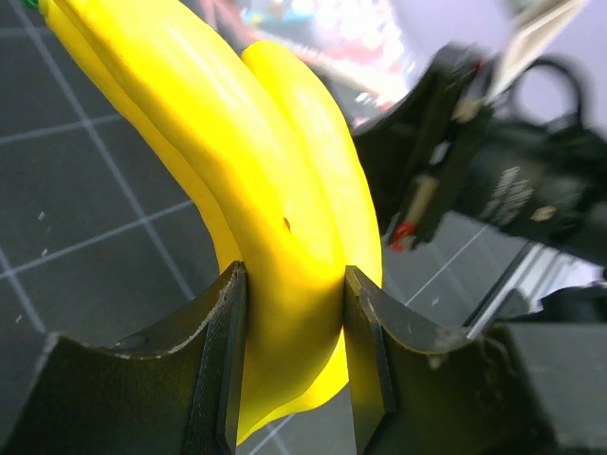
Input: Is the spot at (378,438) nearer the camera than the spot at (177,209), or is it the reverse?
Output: spot at (378,438)
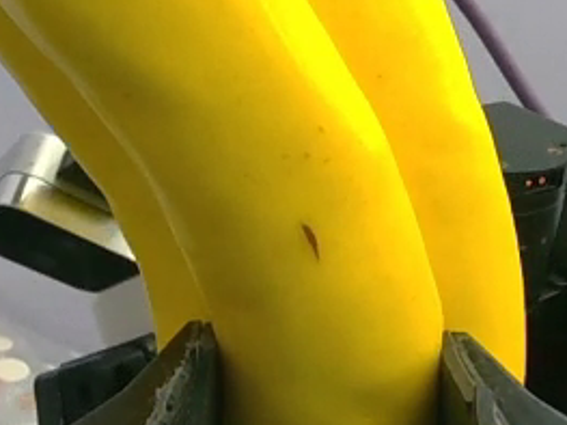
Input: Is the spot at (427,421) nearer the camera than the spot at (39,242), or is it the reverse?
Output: spot at (427,421)
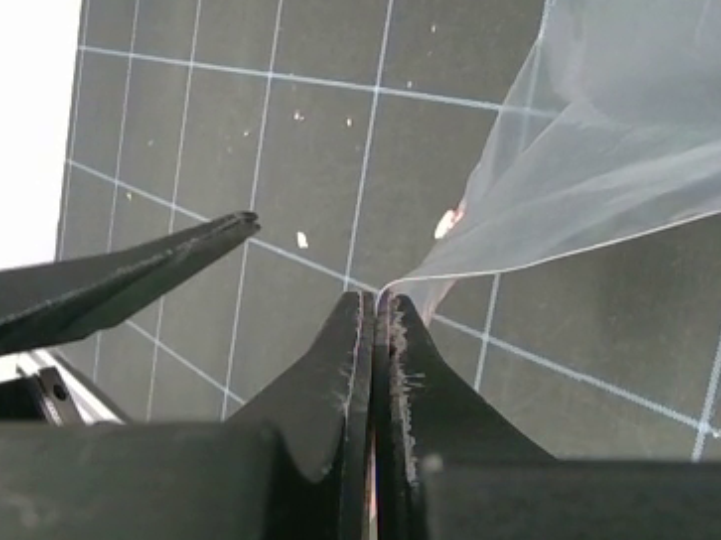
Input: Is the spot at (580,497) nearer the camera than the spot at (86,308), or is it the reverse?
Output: spot at (580,497)
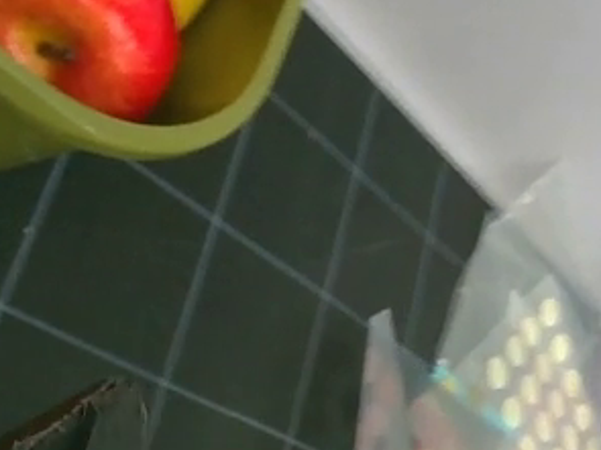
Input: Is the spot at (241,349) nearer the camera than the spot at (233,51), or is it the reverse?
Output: spot at (233,51)
